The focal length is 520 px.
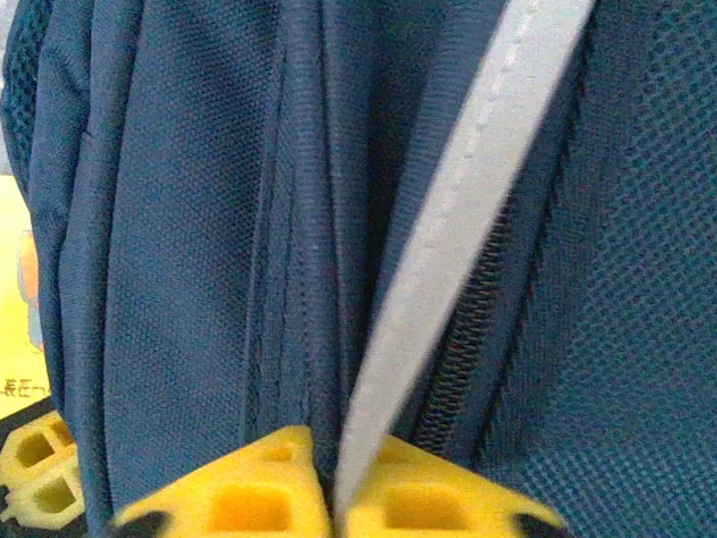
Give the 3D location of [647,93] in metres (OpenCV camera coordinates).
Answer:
(0.048, -0.029, 0.086)

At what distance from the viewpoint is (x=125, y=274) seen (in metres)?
0.121

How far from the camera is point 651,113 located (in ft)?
0.286

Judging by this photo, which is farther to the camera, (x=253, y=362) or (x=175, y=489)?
(x=253, y=362)

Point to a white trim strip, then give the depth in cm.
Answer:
(457, 213), 6.2 cm

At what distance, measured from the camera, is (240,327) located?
112mm

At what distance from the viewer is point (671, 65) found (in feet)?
0.279

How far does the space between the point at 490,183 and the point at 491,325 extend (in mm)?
39

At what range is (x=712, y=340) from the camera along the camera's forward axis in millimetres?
98

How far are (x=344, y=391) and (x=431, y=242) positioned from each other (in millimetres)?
29

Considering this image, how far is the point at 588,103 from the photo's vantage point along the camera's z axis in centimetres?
8.6

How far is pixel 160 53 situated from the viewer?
0.357ft

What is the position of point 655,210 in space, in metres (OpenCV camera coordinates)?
(0.052, -0.010, 0.091)

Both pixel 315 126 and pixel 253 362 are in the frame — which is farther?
pixel 253 362

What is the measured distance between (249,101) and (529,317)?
0.234ft

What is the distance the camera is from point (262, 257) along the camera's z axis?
107 millimetres

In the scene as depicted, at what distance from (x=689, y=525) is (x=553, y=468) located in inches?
1.17
